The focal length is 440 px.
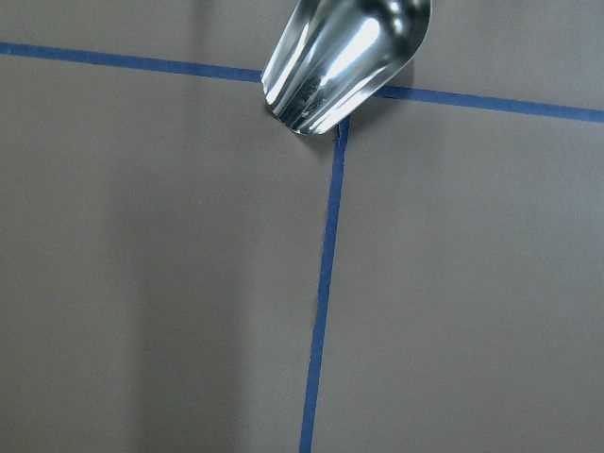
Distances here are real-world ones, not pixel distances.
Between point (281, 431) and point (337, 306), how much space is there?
0.117 m

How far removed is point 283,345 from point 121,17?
307 millimetres

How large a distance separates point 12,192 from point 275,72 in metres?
0.243

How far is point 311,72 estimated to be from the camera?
343 millimetres

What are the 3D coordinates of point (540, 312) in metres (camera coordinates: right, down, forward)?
(0.200, 0.074, 0.368)

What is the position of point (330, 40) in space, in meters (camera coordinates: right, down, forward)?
(0.021, -0.144, 0.339)

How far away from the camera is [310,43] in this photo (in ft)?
1.110

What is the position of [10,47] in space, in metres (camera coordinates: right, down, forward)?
(-0.246, -0.149, 0.365)

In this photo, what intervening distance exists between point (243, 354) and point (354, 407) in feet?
0.344

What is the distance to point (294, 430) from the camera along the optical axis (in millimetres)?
371

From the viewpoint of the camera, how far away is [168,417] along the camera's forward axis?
371mm

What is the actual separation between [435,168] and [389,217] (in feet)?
0.185

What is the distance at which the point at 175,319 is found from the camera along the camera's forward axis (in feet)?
1.212

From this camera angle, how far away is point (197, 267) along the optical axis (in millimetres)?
368

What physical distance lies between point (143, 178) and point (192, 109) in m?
0.072

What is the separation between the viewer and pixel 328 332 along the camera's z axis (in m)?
0.369

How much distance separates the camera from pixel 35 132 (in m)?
0.366

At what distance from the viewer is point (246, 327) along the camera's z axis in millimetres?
369
